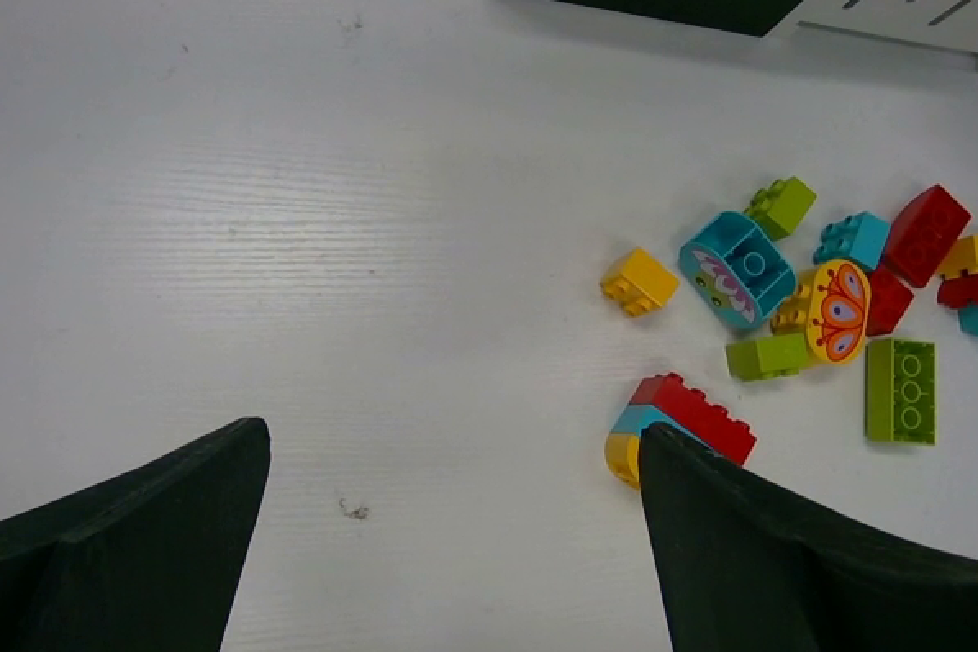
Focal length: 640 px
Q: For 'the gripper does not have the small green brick seen at (901, 366) on its ___ side' to be inaccurate in the camera view, which word goes in the blank, right or left?
A: right
Q: Which way, right or left in the camera view, would the small green brick seen at (901, 366) need to slide to close the horizontal gap with the yellow brick seen at (636, 280)?
A: left
Q: Pulling the yellow brick seen at (636, 280) to centre it in the picture: is the trailing edge its right or left side?
A: right
